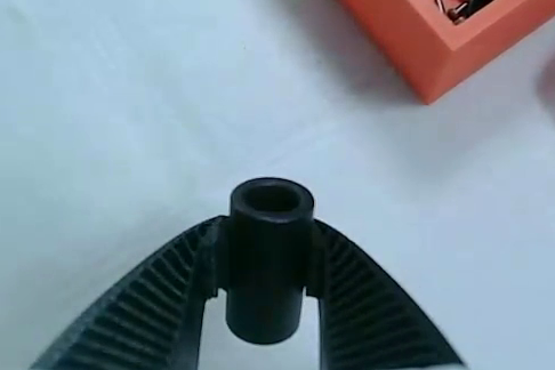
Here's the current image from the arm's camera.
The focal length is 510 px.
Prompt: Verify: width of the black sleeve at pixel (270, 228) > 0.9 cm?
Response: Yes.

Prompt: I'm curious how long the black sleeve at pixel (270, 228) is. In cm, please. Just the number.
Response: 4.3

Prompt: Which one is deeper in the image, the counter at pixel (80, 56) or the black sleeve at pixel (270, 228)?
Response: counter

